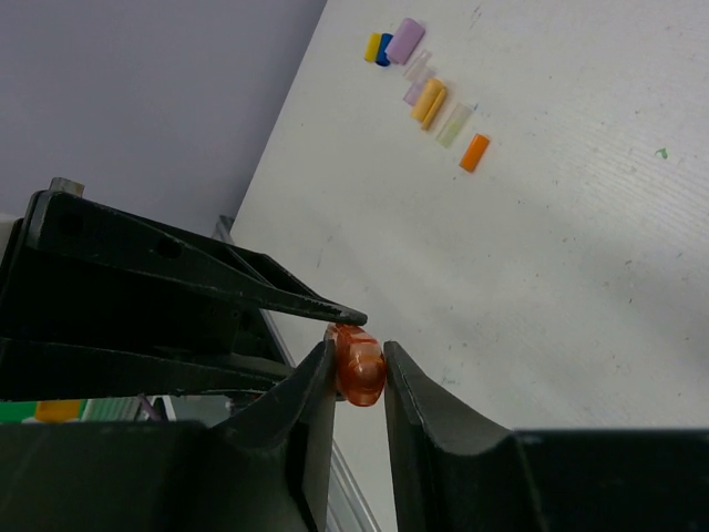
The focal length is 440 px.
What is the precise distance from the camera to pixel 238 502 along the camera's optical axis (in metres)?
0.038

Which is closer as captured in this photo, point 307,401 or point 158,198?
point 307,401

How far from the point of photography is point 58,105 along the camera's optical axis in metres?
0.572

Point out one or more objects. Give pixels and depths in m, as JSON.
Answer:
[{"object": "loose orange cap", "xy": [474, 152], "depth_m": 0.365}, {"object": "lilac cap", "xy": [406, 39], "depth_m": 0.441}, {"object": "yellow cap", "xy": [372, 47], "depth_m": 0.494}]

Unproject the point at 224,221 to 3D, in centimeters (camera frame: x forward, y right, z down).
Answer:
(76.9, -24.6, -9.2)

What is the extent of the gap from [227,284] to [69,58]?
57.0 centimetres

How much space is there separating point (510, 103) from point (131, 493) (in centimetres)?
38.1

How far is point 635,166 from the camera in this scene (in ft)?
0.898

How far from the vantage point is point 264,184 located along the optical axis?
0.671m

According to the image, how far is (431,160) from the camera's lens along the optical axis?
410mm

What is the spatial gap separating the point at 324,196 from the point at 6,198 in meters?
0.461

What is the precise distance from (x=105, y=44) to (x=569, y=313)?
2.069ft

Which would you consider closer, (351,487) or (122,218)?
(122,218)

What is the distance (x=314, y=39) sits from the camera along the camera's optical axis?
0.617m

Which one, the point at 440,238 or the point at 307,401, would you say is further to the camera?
the point at 440,238

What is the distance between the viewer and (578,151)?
0.994 feet

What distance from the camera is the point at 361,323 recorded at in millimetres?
177

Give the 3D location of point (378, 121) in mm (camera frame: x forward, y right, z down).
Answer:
(478, 16, -166)
